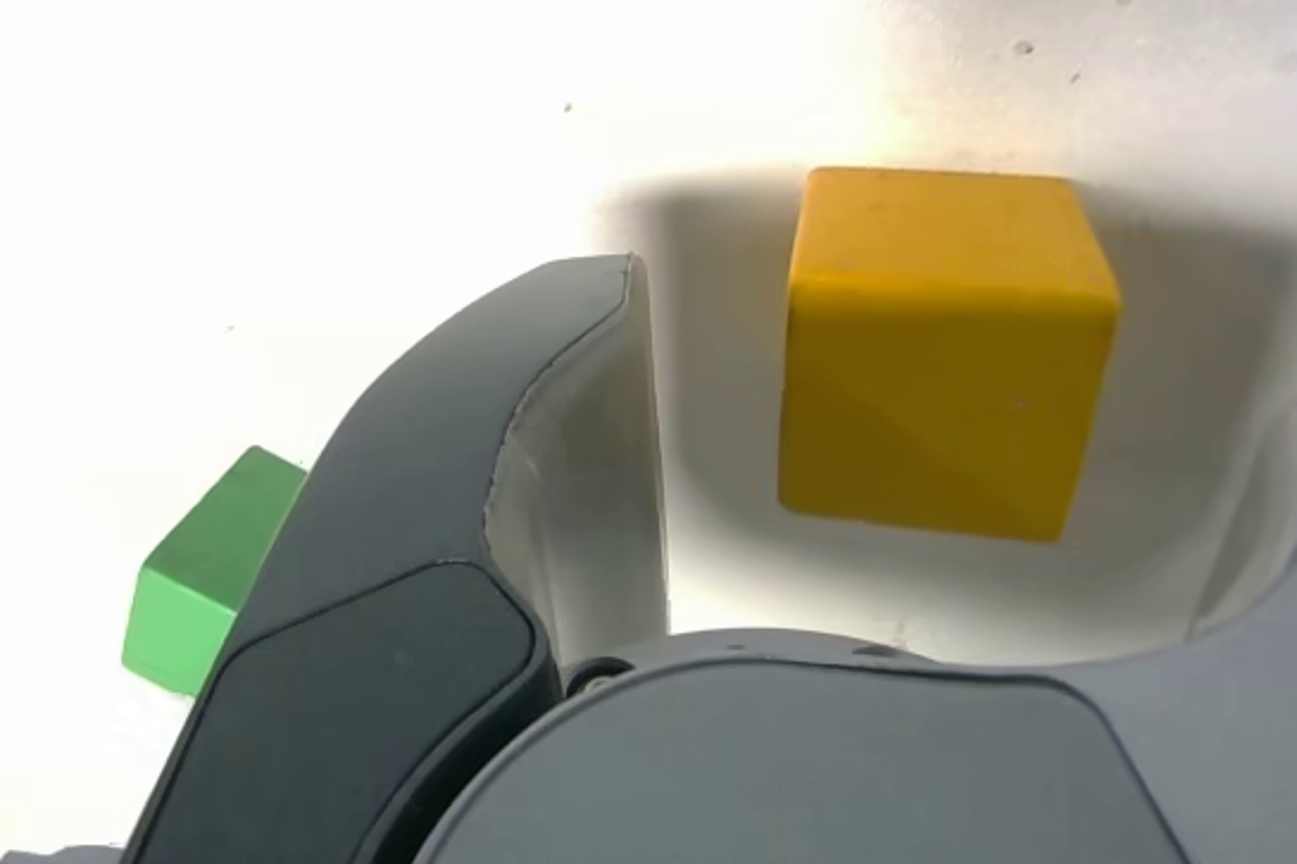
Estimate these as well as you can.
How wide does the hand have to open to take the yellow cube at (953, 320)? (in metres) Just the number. 0.038
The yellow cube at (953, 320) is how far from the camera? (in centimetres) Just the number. 11.3
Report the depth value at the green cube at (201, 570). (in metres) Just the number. 0.186
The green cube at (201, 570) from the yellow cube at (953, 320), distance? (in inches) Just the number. 6.1
